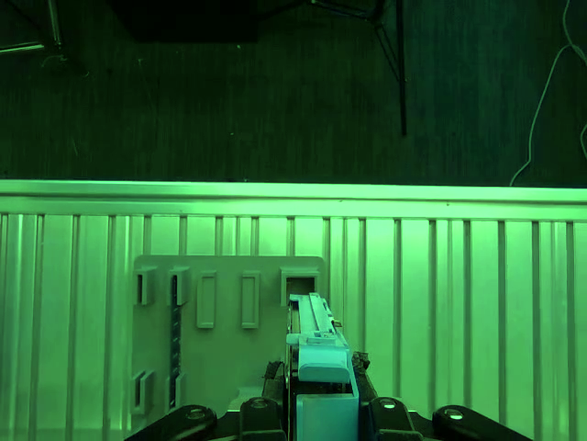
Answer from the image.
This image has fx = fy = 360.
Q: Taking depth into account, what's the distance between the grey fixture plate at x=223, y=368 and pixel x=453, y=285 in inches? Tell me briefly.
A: 10.6 inches
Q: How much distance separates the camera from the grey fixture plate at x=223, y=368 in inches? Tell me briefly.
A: 15.2 inches from the camera.
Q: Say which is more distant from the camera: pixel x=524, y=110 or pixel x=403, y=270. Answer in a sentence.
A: I'd go with pixel x=524, y=110.
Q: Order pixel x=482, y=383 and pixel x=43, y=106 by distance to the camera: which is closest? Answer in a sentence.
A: The closer one is pixel x=482, y=383.
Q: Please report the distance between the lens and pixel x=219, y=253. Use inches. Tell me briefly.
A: 15.7 inches, roughly.
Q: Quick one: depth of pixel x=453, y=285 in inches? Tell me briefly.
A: 16.0 inches from the camera.
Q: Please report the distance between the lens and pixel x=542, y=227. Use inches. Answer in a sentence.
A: It's about 16.1 inches away.
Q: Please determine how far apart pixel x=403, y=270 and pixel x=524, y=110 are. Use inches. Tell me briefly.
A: Best guess: 47.0 inches.
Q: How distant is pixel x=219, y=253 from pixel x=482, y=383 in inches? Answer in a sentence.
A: They're about 12.8 inches apart.
